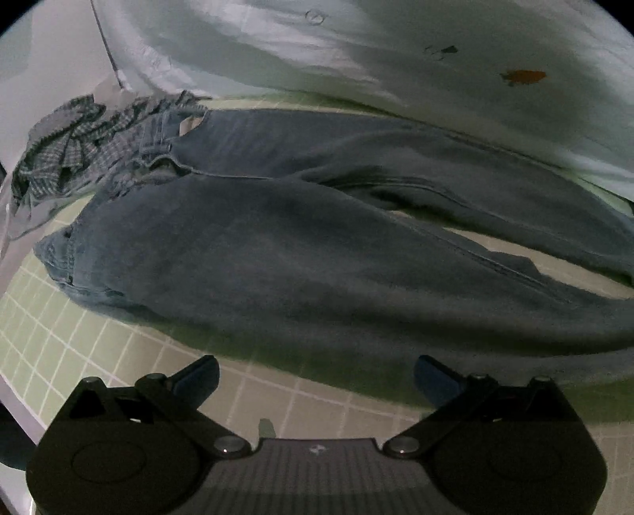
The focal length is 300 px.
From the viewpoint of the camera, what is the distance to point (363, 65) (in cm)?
37.2

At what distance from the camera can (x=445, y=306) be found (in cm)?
22.0

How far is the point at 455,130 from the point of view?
0.427 meters

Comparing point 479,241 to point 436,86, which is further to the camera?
point 436,86

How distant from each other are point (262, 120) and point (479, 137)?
371 millimetres

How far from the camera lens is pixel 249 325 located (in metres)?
0.213

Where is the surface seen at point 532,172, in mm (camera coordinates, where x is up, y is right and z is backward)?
(209, 364, -378)

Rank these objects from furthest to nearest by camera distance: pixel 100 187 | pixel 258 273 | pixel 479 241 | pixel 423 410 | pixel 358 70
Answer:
1. pixel 358 70
2. pixel 100 187
3. pixel 479 241
4. pixel 258 273
5. pixel 423 410

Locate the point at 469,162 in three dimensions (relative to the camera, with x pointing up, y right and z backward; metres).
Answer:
(0.183, 0.209, -0.346)

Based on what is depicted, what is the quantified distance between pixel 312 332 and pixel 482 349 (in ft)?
0.453

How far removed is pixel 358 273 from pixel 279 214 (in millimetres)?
91

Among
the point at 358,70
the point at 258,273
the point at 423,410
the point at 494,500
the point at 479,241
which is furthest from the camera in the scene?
the point at 358,70

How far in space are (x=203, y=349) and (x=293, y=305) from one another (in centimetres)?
8.0

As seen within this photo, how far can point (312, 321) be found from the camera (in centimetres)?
21.5

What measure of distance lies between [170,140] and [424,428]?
0.445 metres

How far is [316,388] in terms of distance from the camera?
0.680 feet

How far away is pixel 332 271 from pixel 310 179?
0.117 meters

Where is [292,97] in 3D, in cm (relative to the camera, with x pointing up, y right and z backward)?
(37.5, -5.0, -47.5)

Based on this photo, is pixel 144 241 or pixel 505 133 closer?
pixel 144 241

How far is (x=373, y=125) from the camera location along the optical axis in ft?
1.234

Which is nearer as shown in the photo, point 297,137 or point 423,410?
point 423,410

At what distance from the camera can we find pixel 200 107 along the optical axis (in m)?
0.422

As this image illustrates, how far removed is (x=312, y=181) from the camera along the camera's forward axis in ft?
0.953
